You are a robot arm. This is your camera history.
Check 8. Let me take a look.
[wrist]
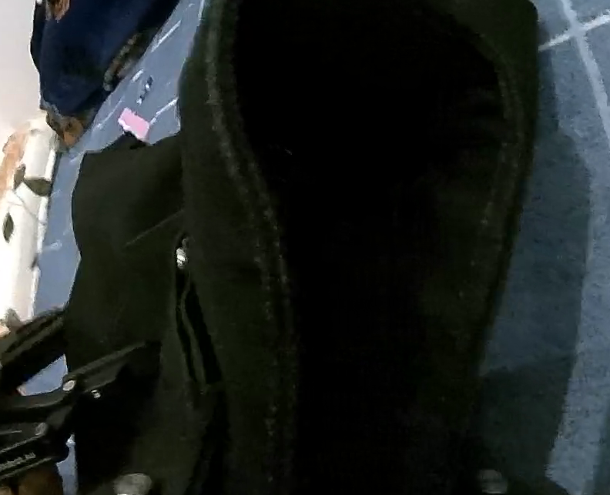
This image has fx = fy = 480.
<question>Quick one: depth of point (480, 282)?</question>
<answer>8.5cm.</answer>
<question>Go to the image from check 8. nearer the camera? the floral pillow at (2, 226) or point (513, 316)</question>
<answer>Point (513, 316).</answer>
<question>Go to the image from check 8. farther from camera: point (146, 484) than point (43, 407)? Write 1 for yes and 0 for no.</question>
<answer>0</answer>
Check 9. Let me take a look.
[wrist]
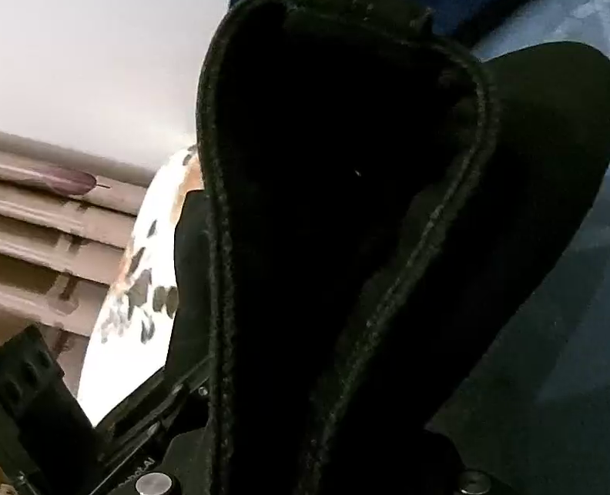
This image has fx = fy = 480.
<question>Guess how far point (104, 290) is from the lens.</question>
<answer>104.8cm.</answer>
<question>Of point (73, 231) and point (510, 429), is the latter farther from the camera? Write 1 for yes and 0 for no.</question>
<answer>0</answer>
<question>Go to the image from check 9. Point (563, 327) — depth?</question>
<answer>17.7cm.</answer>
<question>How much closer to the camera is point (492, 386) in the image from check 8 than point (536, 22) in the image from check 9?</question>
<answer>13.2cm.</answer>
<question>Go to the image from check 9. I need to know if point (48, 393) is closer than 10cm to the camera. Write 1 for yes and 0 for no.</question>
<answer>0</answer>
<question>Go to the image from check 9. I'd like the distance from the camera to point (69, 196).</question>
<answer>103.0cm.</answer>
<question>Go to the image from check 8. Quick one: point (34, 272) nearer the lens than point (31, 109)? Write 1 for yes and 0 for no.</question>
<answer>1</answer>
